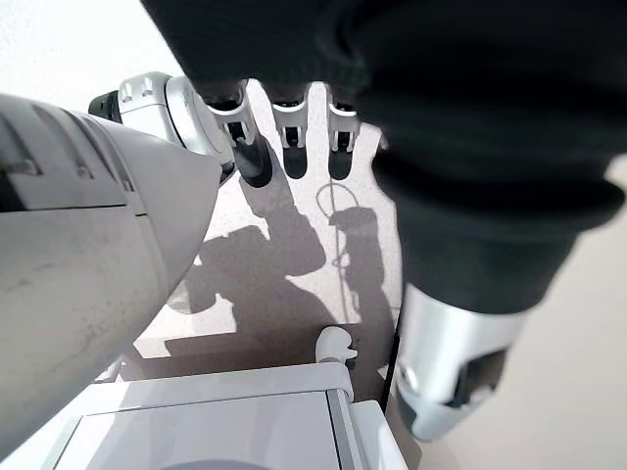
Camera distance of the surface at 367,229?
70.5 cm or so.
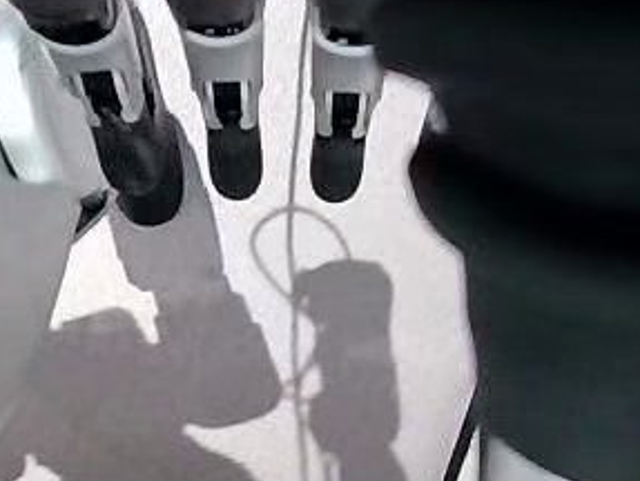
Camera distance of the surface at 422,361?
72.5 cm or so.
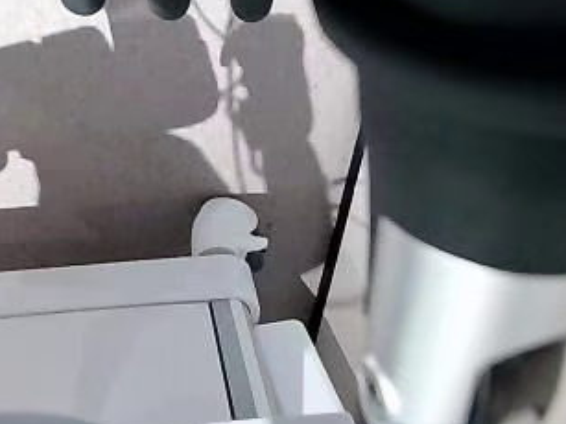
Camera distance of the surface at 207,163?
74.8 cm or so.
